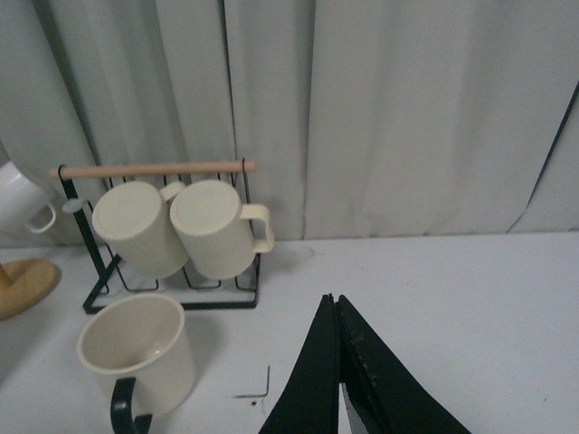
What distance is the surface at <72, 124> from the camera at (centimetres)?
Roughly 44.9 centimetres.
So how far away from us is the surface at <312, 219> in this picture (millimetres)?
About 558 millimetres.
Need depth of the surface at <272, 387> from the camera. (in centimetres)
About 37.0 centimetres from the camera.
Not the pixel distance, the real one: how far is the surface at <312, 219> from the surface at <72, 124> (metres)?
About 0.347 metres apart.
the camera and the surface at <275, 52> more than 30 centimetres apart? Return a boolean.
true
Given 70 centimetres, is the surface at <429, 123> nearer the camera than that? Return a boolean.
true
